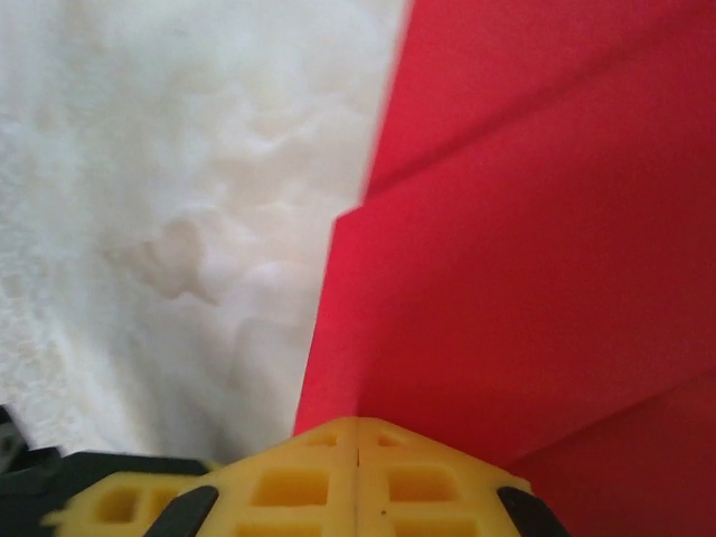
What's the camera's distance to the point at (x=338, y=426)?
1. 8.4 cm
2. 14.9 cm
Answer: 1.
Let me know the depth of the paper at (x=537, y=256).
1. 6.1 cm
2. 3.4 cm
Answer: 1.
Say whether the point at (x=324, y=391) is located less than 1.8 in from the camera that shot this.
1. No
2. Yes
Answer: 1.
